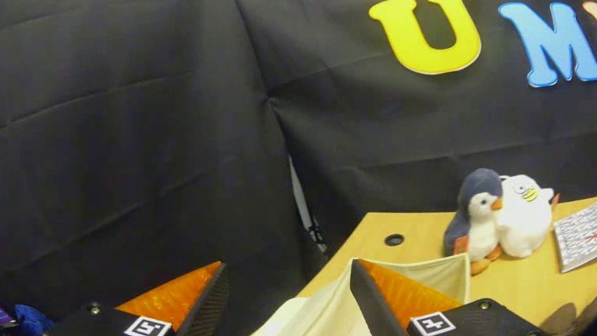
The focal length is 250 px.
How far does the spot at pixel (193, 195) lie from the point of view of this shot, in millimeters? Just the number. 710
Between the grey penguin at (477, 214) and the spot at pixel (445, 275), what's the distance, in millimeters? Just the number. 164
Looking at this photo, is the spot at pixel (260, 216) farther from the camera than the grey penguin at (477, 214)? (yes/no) Yes
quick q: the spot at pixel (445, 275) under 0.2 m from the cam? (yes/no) No
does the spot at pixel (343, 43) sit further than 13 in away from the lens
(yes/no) Yes
